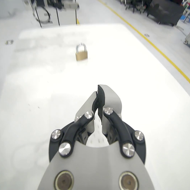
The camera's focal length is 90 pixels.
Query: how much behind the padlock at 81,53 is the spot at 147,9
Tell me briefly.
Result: Close to 284.9 centimeters.
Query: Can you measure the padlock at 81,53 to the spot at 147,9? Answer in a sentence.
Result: I get 502.4 centimeters.
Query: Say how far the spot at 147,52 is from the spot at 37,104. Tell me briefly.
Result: approx 49.8 centimeters
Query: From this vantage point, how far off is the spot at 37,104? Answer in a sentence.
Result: It's about 23.4 centimeters away.
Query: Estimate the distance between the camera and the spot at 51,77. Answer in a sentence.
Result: That's 28.0 centimeters.
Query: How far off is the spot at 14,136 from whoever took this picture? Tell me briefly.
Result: 19.0 centimeters.
